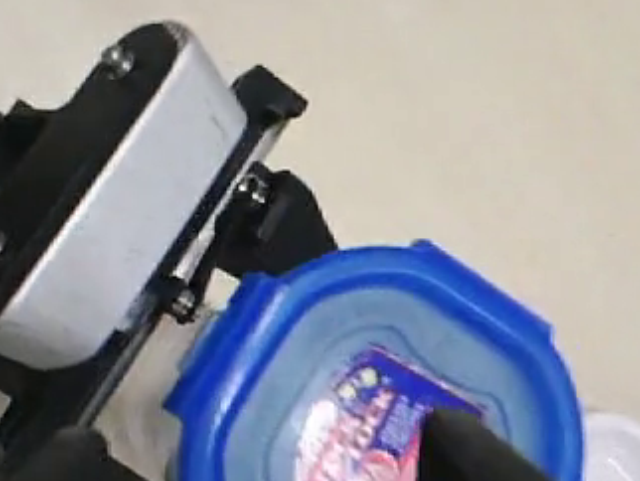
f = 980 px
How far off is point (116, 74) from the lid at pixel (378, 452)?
3.8 in

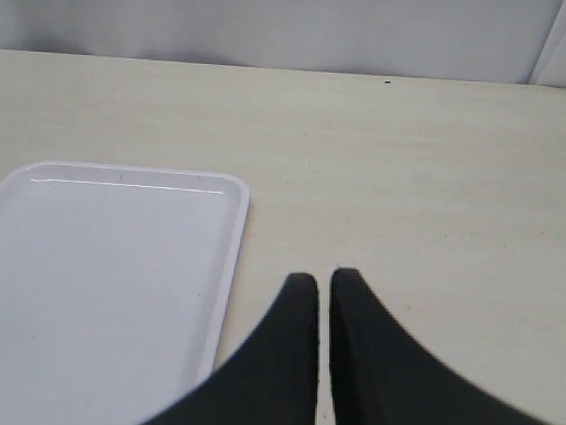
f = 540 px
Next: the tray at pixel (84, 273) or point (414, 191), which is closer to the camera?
the tray at pixel (84, 273)

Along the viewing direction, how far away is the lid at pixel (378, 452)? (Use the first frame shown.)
8.2 in

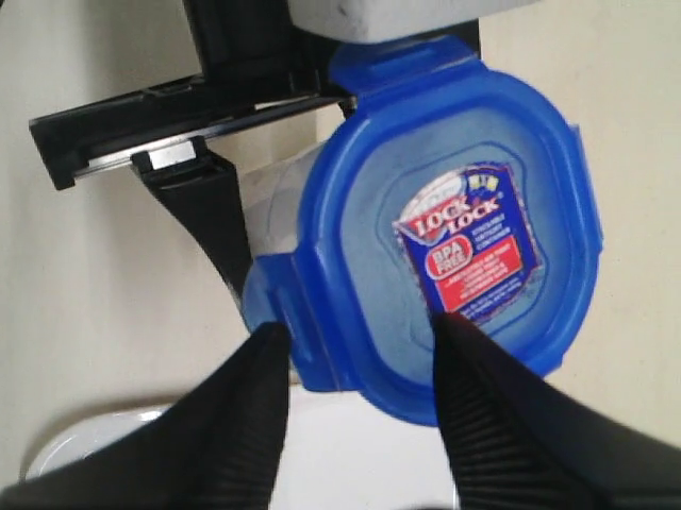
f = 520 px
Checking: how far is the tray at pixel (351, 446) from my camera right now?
12.2 in

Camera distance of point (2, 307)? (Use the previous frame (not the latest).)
14.2 in

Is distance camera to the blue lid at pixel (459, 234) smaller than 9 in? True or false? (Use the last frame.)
true

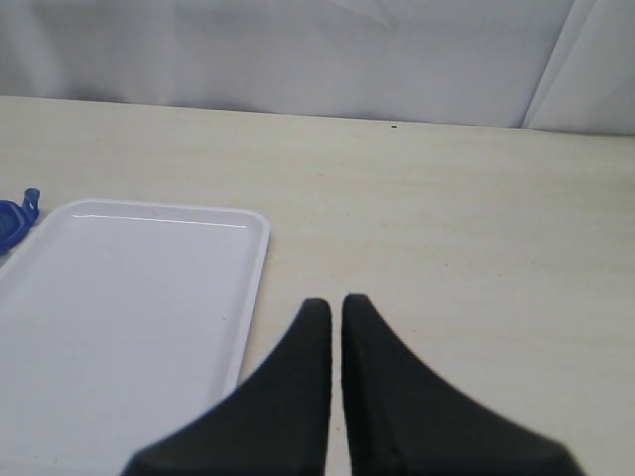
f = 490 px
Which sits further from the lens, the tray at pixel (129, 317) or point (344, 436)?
the tray at pixel (129, 317)

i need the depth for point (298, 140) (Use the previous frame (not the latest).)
11.5 in

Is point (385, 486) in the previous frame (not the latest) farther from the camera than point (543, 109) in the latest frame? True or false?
false

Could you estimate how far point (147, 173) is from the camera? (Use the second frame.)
18.1 in

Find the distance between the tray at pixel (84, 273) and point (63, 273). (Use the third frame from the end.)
0.5 in

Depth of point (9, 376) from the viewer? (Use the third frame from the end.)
12.7 in

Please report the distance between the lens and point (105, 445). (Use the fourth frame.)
11.3 in

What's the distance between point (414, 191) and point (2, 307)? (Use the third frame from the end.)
12.8 in

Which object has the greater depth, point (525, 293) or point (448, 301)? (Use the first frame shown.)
point (525, 293)

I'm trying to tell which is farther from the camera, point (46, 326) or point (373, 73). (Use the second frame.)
point (373, 73)

